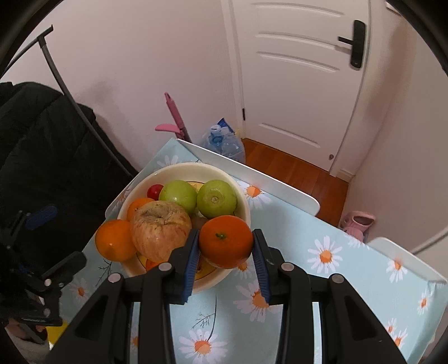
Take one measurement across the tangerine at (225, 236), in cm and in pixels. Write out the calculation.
True size ≈ 3.5 cm
Edge pixels: (221, 268), (229, 215)
Apparent size = sqrt((229 - 221)^2 + (268 - 215)^2) = 54 px
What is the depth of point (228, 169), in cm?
27.3
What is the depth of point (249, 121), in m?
1.261
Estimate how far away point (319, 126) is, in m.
0.922
